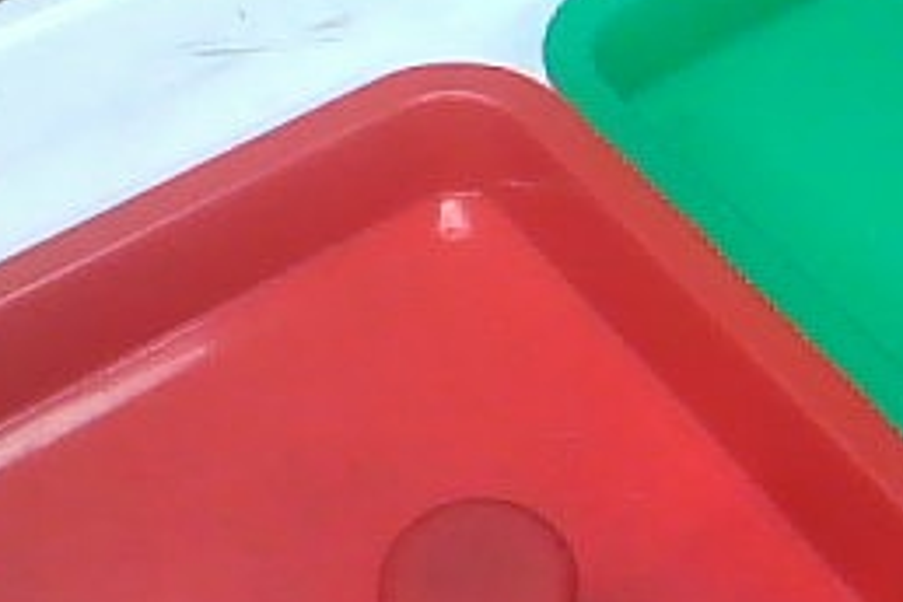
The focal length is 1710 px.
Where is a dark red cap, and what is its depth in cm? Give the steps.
Pixel: (477, 582)
Edge pixels: (379, 591), (575, 591)
Span in pixels = 575 - 379 = 196 px
Real span ~ 3.6 cm
Distance from the camera = focal length * real span / span in pixels = 1710 * 3.6 / 196 = 31.4 cm
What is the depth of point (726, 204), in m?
0.444
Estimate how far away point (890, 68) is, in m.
0.511
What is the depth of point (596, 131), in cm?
46.0
